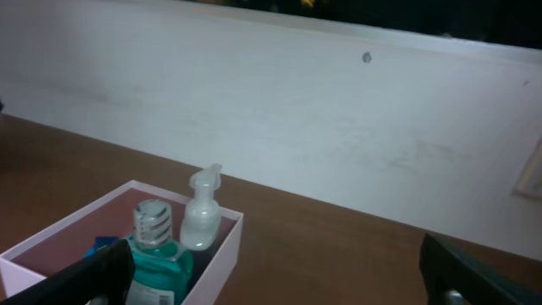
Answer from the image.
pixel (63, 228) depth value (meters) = 0.334
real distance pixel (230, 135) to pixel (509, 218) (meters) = 0.624
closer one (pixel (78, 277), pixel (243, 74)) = pixel (78, 277)
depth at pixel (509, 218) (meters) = 0.574
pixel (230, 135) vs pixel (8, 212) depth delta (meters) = 0.223
